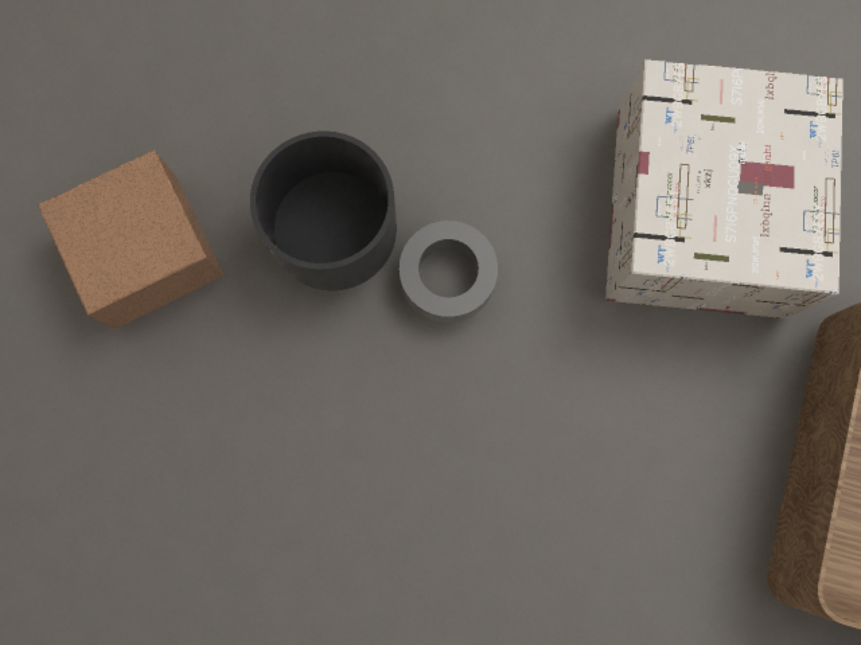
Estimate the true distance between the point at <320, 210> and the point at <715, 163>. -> About 8.2 inches
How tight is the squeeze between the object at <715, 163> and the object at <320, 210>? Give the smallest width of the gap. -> About 4.6 inches
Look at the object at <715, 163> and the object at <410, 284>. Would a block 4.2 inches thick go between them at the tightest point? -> Nope
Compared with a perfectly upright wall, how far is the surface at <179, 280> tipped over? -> About 0 degrees
